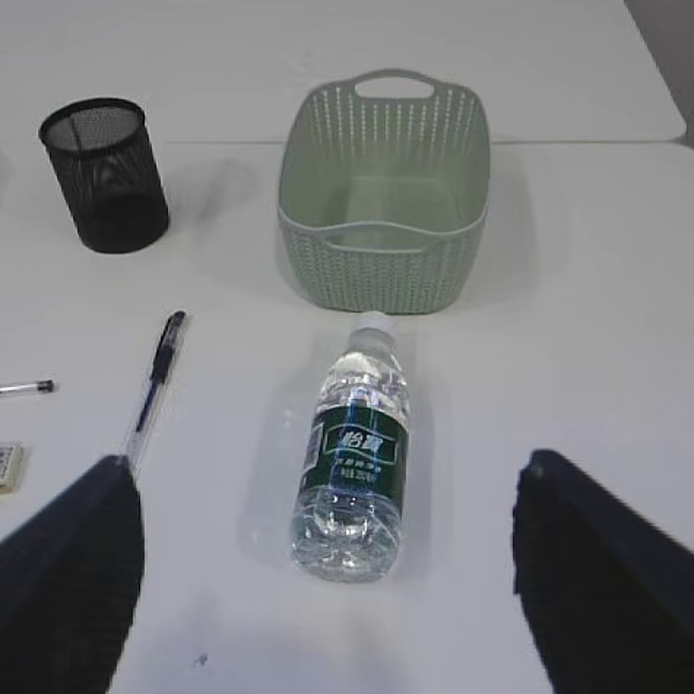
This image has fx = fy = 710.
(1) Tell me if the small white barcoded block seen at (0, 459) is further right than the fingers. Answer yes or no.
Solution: no
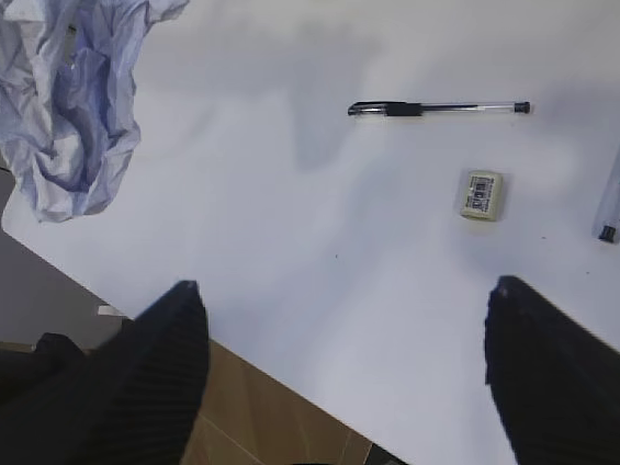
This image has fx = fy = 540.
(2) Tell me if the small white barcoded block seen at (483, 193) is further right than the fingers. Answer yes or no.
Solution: yes
